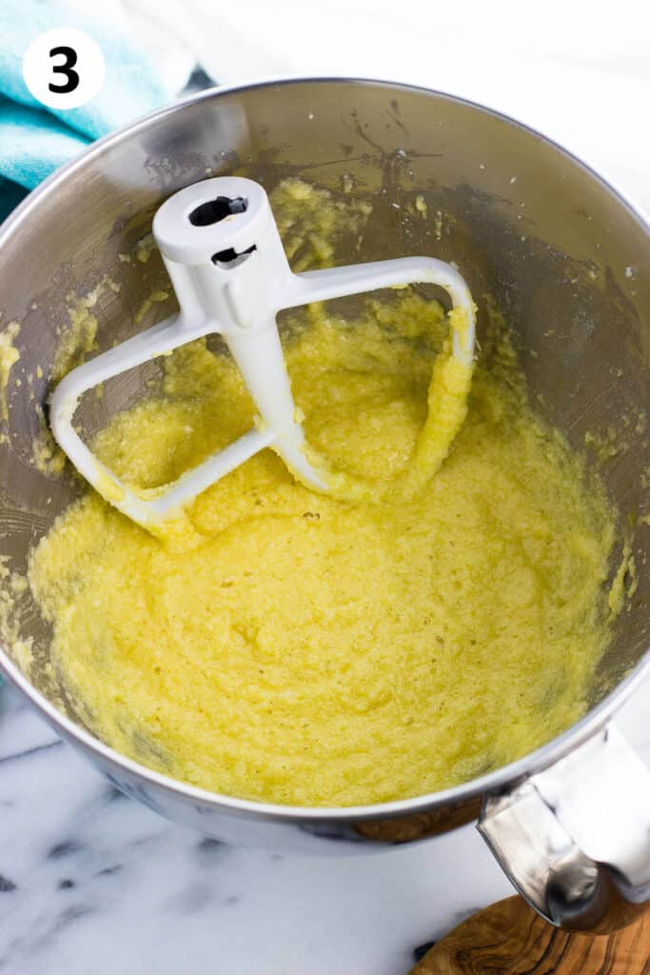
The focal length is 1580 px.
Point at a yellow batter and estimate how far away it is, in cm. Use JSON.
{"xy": [336, 578], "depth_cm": 48.8}
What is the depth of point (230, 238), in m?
0.42
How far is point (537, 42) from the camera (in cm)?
54.1
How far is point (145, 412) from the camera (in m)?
0.51
